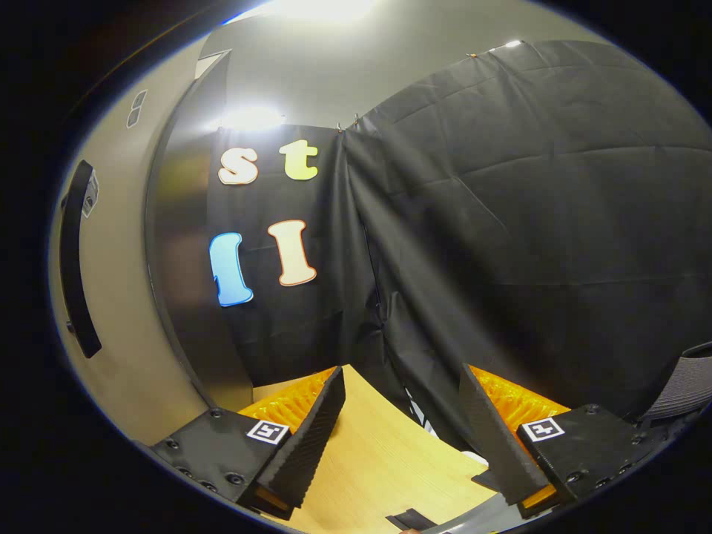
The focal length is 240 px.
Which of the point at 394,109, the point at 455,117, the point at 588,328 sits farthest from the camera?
the point at 394,109

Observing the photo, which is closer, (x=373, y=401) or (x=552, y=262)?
(x=552, y=262)

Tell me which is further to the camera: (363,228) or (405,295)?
(363,228)

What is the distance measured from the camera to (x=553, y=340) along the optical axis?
1.386 ft

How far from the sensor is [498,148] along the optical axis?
0.492 metres

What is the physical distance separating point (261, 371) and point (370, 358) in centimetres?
50.9

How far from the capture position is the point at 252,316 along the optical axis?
86.3 centimetres

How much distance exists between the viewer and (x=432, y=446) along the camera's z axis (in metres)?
0.374

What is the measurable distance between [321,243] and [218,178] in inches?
23.34

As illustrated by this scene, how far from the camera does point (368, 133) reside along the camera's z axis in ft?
3.249

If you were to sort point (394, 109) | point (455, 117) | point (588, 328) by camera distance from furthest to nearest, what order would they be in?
point (394, 109) → point (455, 117) → point (588, 328)

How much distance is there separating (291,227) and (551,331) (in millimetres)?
1037

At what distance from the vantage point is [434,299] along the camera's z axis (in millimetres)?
751

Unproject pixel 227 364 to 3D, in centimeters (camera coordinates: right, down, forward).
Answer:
(-31.2, 24.7, 44.9)

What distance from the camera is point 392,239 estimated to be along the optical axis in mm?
907

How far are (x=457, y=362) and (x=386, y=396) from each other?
0.533m

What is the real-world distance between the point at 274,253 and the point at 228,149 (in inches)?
23.40

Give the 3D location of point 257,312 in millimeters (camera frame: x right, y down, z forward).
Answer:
(-400, 200, 877)

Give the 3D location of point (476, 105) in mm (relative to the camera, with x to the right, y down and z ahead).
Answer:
(342, -592, 509)

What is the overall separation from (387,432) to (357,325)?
2.016 ft

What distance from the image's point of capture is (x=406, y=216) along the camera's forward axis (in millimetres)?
841

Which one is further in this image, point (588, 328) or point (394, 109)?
point (394, 109)

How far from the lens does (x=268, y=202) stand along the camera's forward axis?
0.949 meters
